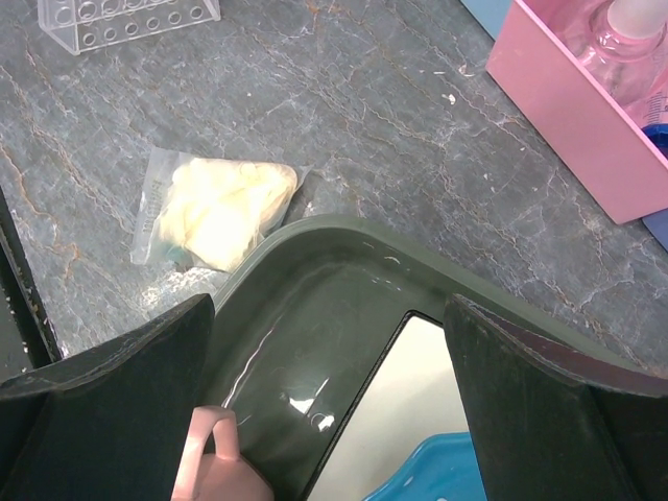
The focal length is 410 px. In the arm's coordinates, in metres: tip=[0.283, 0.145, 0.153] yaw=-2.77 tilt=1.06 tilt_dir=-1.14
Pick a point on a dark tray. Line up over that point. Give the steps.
Dark tray: at (314, 307)
Going straight down, the gripper lands at: (347, 319)
Gap right in the picture ~ -0.023 m
Gap up in the picture ~ 0.008 m
Picture right, in the arm's axes = (cos(yaw), sin(yaw)) = (cos(-2.77), sin(-2.77)) = (-0.932, -0.363)
Picture up, in the arm's axes = (-sin(yaw), cos(yaw)) = (0.363, -0.932)
Move = gap right * picture right + gap up * picture up = -0.023 * (-0.932, -0.363) + 0.008 * (0.363, -0.932) = (0.024, 0.001) m
Goal = tip + move = (0.283, 0.145) + (0.024, 0.001) = (0.307, 0.146) m
Distance to move = sqrt(0.024**2 + 0.001**2) = 0.024 m
Already lined up (within 0.02 m)? 0.024 >= 0.02, so no
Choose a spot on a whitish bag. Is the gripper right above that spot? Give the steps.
Whitish bag: at (207, 209)
Going straight down, the gripper lands at: (347, 319)
Gap right in the picture ~ -0.096 m
Gap up in the picture ~ 0.076 m
Picture right, in the arm's axes = (cos(yaw), sin(yaw)) = (cos(-2.77), sin(-2.77)) = (-0.932, -0.363)
Picture up, in the arm's axes = (-sin(yaw), cos(yaw)) = (0.363, -0.932)
Move = gap right * picture right + gap up * picture up = -0.096 * (-0.932, -0.363) + 0.076 * (0.363, -0.932) = (0.117, -0.036) m
Goal = tip + move = (0.283, 0.145) + (0.117, -0.036) = (0.400, 0.109) m
Distance to move = sqrt(0.117**2 + (-0.036)**2) = 0.122 m
Lined up (within 0.02 m)? 0.122 >= 0.02, so no
